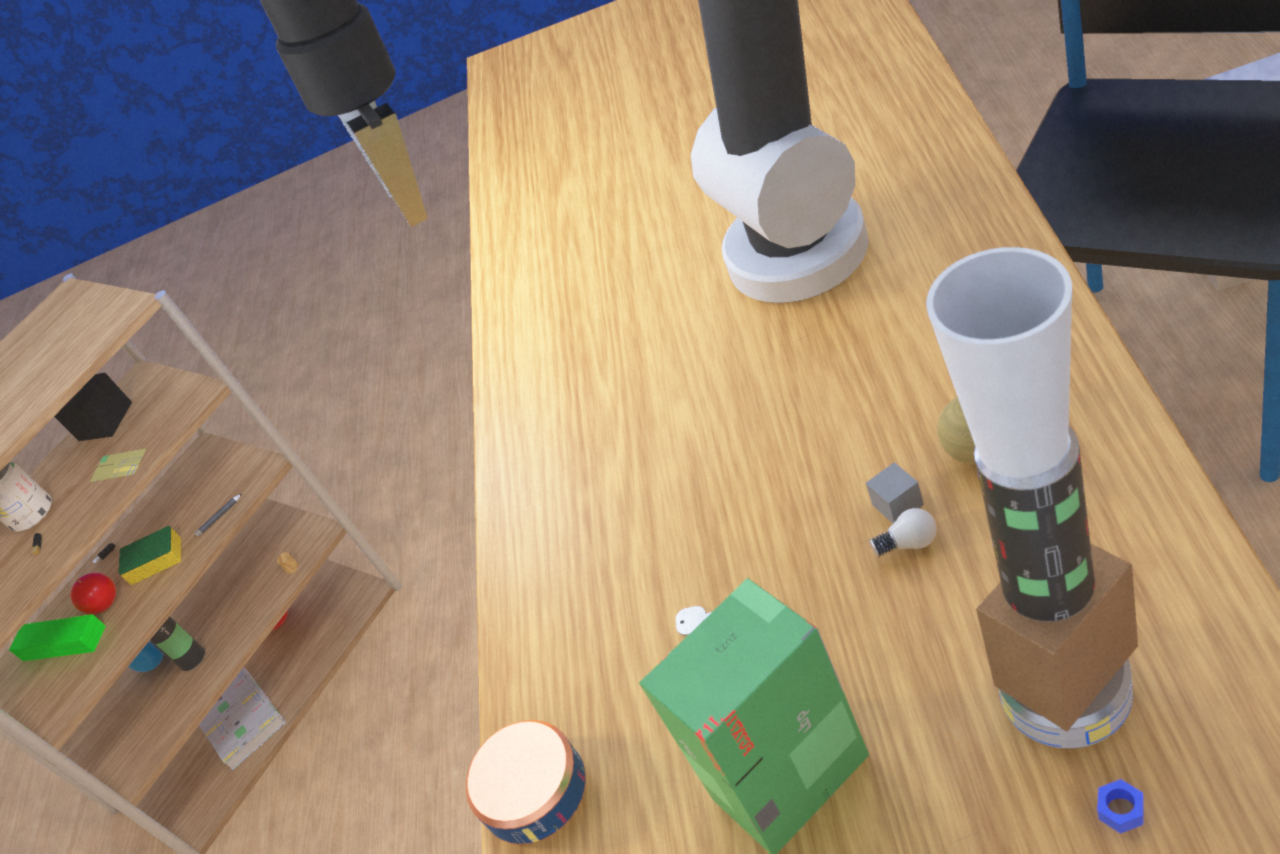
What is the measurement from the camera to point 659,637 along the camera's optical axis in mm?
955

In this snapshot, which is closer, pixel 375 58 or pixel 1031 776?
pixel 1031 776

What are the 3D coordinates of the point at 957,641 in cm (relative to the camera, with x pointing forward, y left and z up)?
(86.6, -22.9, -15.5)

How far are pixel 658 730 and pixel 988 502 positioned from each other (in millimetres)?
355

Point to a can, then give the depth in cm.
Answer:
(1041, 537), 64.7 cm

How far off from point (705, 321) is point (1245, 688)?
0.597 metres

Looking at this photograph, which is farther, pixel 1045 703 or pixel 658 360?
pixel 658 360

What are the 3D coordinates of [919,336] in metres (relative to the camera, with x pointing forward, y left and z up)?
(1.083, -0.252, 0.082)

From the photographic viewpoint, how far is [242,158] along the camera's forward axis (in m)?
3.696

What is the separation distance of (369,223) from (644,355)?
2363mm

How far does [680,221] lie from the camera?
1.321 meters

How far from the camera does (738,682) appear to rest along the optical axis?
71.1 centimetres

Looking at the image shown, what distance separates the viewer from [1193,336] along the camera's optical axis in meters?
2.146

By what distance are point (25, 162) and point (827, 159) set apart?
320.3cm

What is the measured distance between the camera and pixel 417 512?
2.508 meters

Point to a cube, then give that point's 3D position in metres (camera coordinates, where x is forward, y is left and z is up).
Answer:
[894, 492], at (0.937, -0.199, -0.051)

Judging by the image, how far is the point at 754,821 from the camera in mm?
767

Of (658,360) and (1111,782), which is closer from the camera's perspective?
(1111,782)

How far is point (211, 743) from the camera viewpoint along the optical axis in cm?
221.1
